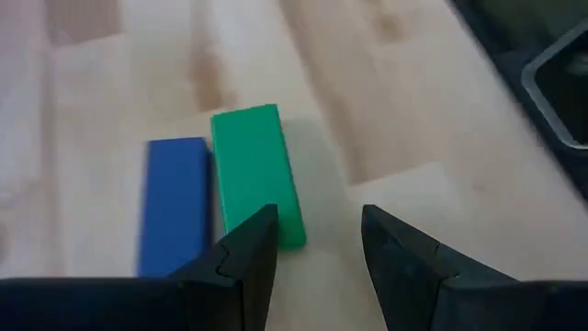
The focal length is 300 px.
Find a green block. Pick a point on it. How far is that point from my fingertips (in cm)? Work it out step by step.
Where the fingertips would meet: at (323, 220), depth ≈ 11.0 cm
Green block: at (253, 165), depth ≈ 11.8 cm
Ahead = object depth - fingertip depth = 11.8 - 11.0 = 0.8 cm
Right of the fingertips ≈ -2.7 cm
Down from the fingertips ≈ -2.0 cm
Distance = √(ahead² + right² + down²) = √(0.8² + (-2.7)² + (-2.0)²) = 3.5 cm
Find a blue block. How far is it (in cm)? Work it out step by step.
Position in the image: (175, 202)
Opposite edges: (143, 207), (209, 207)
Span in pixels = 209 - 143 = 66 px
Actual span ≈ 2.5 cm
Distance = focal length × actual span / span in pixels = 300 × 2.5 / 66 = 11.4 cm
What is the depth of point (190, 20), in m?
0.166
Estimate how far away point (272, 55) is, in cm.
15.8
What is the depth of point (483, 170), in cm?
13.8
